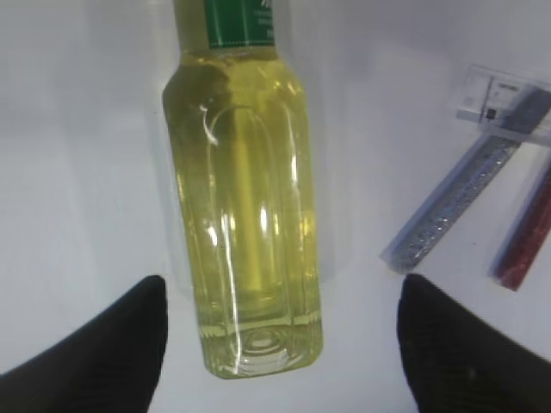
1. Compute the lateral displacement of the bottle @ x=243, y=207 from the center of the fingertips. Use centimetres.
1.6 cm left.
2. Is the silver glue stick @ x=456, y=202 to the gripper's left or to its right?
Right.
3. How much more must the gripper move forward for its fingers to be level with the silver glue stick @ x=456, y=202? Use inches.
4.9 in.
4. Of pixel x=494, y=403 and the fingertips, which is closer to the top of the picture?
The fingertips.
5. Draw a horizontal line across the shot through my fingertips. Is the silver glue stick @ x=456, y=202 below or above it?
Above.
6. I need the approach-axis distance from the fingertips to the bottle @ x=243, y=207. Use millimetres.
61 mm.
